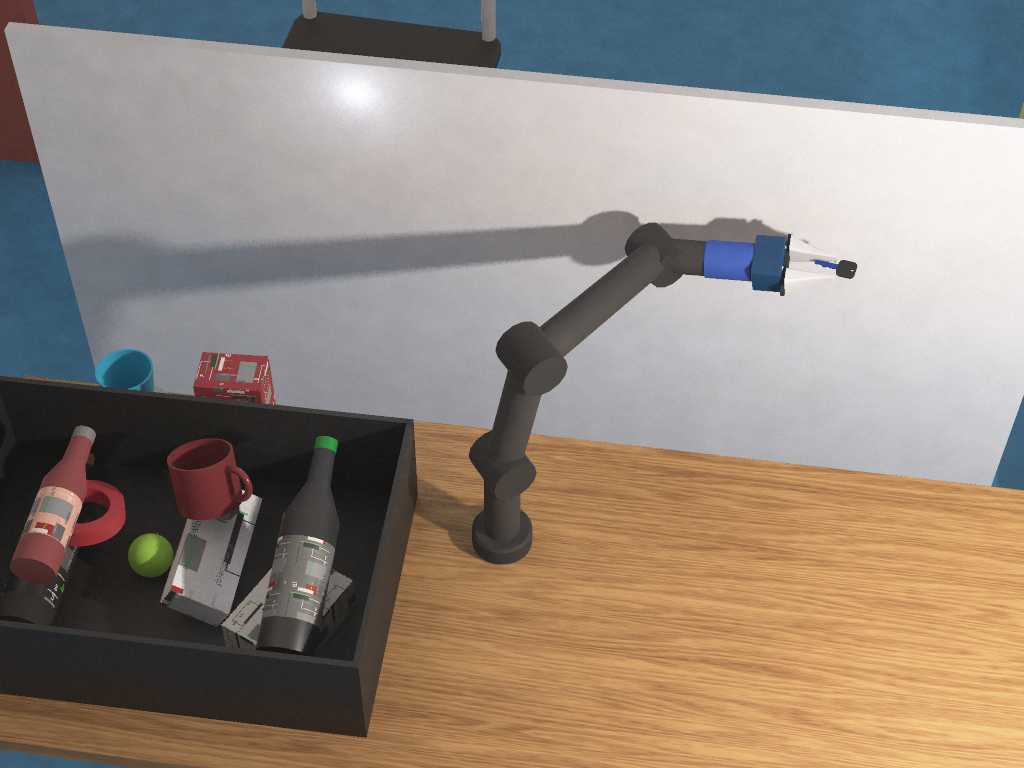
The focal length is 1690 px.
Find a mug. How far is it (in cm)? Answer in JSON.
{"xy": [207, 479], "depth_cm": 224.6}
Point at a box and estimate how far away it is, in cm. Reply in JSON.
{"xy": [210, 564], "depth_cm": 229.2}
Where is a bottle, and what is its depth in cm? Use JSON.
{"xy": [54, 513], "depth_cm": 220.2}
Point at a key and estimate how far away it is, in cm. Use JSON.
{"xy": [841, 268], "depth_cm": 236.1}
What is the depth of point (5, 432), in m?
2.42
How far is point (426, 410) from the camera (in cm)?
290.5
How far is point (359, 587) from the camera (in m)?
2.34
